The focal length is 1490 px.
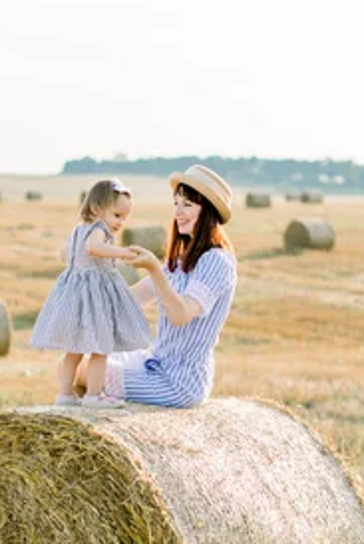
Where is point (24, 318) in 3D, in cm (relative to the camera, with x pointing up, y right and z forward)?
(-80, -270, 2563)

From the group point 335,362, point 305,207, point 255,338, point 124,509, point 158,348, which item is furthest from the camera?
point 305,207

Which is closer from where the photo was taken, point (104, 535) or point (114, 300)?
point (104, 535)

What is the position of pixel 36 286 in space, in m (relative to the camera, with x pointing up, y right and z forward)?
(-0.30, -2.91, 29.87)

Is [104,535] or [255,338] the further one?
[255,338]

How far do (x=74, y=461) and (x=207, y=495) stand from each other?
0.53 metres

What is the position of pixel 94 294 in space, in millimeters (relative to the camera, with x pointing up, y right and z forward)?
(-103, -395, 6727)

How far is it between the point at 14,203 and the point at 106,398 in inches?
2080

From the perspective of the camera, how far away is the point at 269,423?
21.1ft

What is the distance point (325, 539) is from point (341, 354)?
569 inches

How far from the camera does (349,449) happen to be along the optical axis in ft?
39.4

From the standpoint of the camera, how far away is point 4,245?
1526 inches

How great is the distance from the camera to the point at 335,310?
25785 mm

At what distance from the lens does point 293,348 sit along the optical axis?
2204cm

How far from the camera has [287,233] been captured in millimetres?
36130

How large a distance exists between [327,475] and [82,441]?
1.23 m

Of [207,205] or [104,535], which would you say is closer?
[104,535]

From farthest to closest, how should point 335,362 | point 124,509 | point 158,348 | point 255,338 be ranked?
1. point 255,338
2. point 335,362
3. point 158,348
4. point 124,509

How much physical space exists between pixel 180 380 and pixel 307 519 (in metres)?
0.87

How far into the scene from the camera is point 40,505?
5.89 meters

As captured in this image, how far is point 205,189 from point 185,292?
0.47m

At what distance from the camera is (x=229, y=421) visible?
20.7 feet

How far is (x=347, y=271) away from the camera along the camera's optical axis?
104ft
